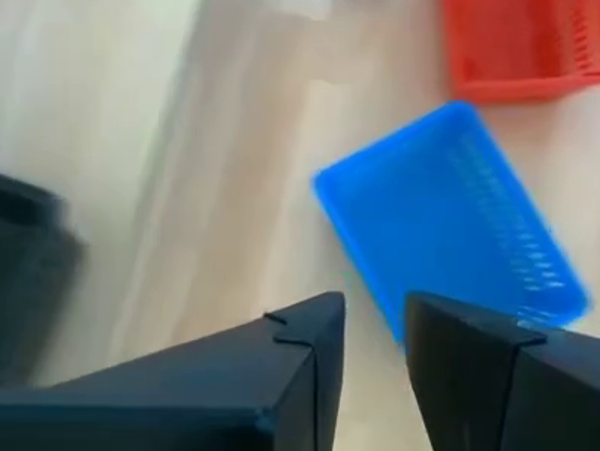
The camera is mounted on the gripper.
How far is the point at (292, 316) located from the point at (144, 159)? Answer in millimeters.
Approx. 333 mm
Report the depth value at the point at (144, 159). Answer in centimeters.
Approx. 38.7 cm
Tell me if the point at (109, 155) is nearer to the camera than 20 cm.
No
